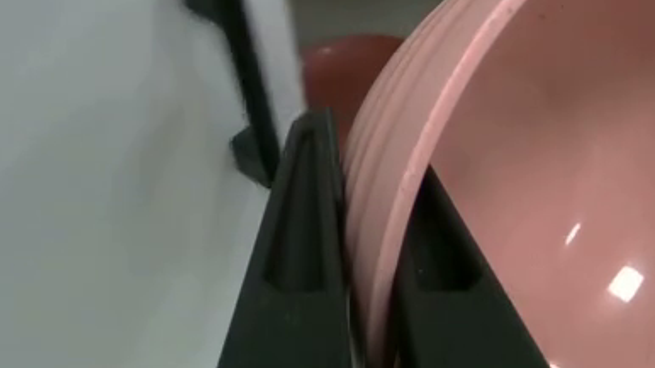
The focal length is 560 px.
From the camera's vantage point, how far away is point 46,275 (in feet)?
0.639

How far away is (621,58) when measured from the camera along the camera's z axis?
0.478 feet

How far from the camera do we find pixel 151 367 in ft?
0.868

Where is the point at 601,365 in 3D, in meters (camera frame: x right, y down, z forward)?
(0.076, 0.051, 0.158)

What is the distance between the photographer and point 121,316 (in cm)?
23.3

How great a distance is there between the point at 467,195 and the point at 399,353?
0.284 feet

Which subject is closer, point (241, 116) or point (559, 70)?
point (559, 70)

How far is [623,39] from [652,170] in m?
0.041

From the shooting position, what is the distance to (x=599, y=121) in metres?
0.157

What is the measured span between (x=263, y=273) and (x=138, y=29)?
12.9 cm

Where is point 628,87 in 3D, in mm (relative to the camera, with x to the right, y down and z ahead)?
(81, -26, 151)

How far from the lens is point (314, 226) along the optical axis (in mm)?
88

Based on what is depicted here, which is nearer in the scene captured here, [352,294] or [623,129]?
[352,294]

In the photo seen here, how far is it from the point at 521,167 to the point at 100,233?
149mm

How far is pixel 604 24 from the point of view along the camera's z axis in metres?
0.137

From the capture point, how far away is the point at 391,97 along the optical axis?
0.308 feet

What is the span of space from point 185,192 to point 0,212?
0.073 m

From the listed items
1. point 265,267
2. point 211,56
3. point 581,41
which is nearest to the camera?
point 265,267

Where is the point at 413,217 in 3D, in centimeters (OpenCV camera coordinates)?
(1.4, 0.5, 9.1)

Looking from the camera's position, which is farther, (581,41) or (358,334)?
(581,41)

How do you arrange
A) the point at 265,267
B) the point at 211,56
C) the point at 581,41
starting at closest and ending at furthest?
1. the point at 265,267
2. the point at 581,41
3. the point at 211,56

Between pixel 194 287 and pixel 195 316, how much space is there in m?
0.020

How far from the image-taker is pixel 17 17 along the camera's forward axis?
0.148m
